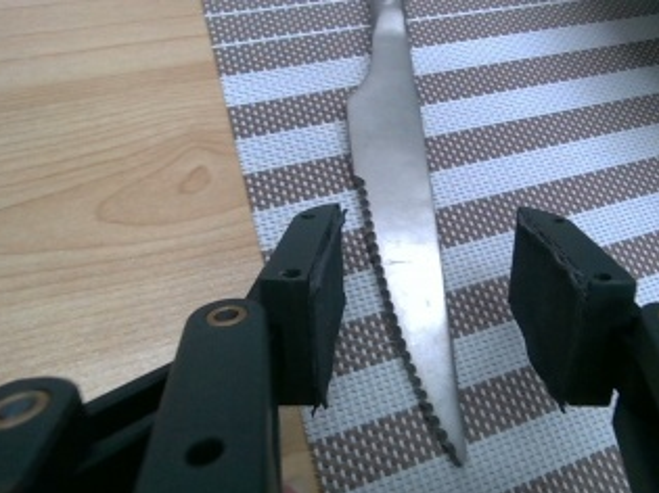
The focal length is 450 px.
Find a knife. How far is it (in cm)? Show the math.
Position in the image: (402, 220)
Endpoints: (368, 239), (437, 230)
Size in pixels = √((437 − 368)² + (239 − 230)²) = 70 px
Real size ≈ 1.8 cm
Depth = focal length × real size ÷ size in pixels = 450 × 1.8 ÷ 70 = 11.6 cm
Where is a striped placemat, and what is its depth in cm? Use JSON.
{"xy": [628, 189], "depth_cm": 13.3}
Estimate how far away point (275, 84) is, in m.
0.131
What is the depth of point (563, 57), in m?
0.151
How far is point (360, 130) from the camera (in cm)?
12.8
